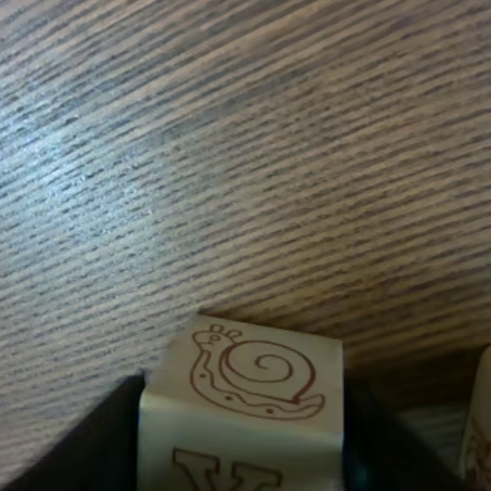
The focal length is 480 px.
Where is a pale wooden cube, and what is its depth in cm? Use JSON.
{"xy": [241, 399], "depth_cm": 7.6}
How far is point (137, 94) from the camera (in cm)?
9.5
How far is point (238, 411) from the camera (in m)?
0.073
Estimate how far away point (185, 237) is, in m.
0.100
